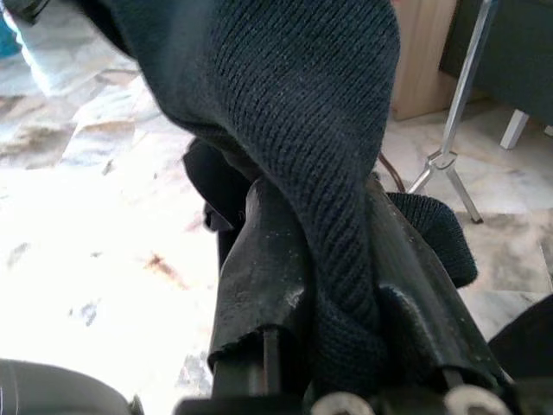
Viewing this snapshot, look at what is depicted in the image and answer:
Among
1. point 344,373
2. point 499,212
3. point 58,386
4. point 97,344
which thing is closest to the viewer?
point 344,373

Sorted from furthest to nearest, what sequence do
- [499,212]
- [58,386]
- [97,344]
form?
1. [499,212]
2. [97,344]
3. [58,386]

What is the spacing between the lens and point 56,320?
3.063 ft

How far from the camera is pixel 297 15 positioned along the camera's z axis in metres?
0.060

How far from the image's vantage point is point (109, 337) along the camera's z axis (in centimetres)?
89.0

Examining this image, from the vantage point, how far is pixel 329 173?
0.185 ft

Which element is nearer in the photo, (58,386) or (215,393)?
(215,393)

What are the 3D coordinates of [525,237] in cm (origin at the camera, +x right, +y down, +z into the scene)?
(75.3, 9.8, 104.2)

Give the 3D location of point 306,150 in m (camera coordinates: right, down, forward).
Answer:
(0.005, -0.009, 0.057)

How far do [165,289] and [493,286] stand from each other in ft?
2.972

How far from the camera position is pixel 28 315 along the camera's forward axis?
950mm

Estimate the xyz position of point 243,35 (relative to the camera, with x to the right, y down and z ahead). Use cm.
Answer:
(-0.6, -3.0, 6.0)

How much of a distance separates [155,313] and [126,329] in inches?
3.19

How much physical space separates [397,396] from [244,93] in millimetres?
61

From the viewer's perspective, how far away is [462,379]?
0.067 metres

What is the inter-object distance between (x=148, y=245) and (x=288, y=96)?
113.6 cm

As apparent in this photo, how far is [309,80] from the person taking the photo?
0.196 ft

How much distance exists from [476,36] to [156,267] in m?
1.015

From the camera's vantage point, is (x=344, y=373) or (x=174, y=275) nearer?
(x=344, y=373)

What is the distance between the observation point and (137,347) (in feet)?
2.843

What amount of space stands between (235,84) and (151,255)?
3.616ft

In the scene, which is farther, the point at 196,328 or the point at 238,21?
the point at 196,328

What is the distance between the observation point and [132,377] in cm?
81.6
